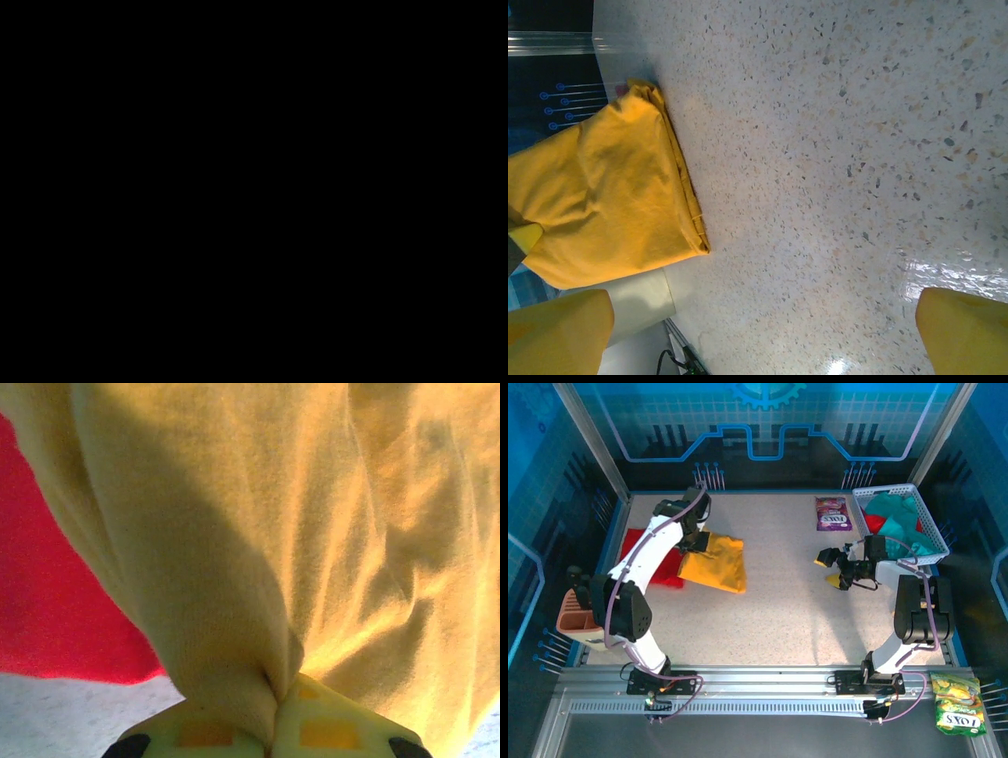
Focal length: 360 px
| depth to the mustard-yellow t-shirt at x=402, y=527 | 16 cm. |
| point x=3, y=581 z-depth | 24 cm. |
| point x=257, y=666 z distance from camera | 7 cm. |
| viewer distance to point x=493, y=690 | 21 cm. |
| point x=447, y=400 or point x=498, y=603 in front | Point x=447, y=400. |
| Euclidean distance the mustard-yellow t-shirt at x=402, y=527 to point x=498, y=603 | 10 cm. |
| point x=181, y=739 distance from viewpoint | 7 cm. |
